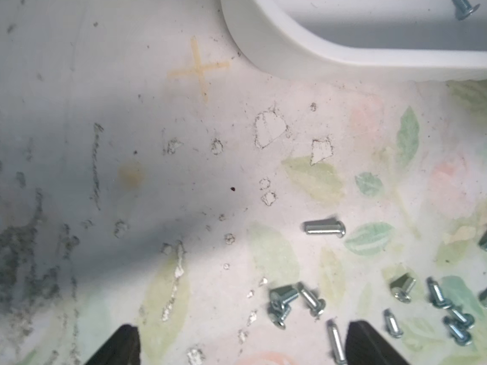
Up or down, going by the wrist camera, to point the end effector at the long screw @ (x=336, y=341)? Return JSON. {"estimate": "down"}
Project the fingertip-to-long screw @ (x=336, y=341) vector onto the approach axis: how long is it (inches)? Return JSON. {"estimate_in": 2.0}
Determine whether the long screw @ (x=336, y=341) is positioned to the right of the gripper in the frame. Return JSON. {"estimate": true}
